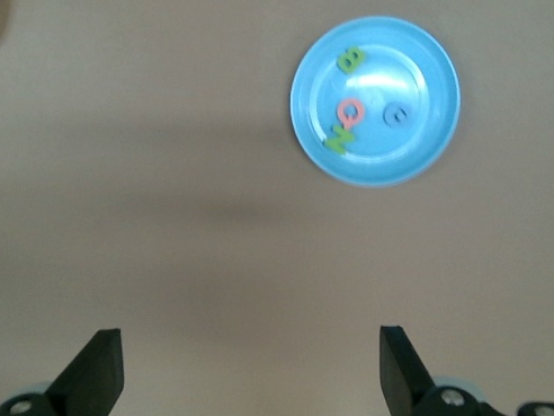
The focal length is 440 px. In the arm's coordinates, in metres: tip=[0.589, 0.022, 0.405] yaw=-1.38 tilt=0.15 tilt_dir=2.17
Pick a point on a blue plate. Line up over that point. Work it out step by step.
Blue plate: at (411, 144)
Going straight down, the gripper lands at: (312, 166)
Gap right in the picture ~ 0.123 m
Gap up in the picture ~ 0.028 m
Picture right, in the arm's axes = (cos(yaw), sin(yaw)) = (cos(-1.38), sin(-1.38)) = (0.190, -0.982)
Picture up, in the arm's axes = (-sin(yaw), cos(yaw)) = (0.982, 0.190)
Move = gap right * picture right + gap up * picture up = 0.123 * (0.190, -0.982) + 0.028 * (0.982, 0.190) = (0.051, -0.115) m
New position = tip + move = (0.589, 0.022) + (0.051, -0.115) = (0.640, -0.093) m
Distance to move = sqrt(0.051**2 + (-0.115)**2) = 0.126 m
Lined up already (within 0.02 m)? 0.126 >= 0.02, so no
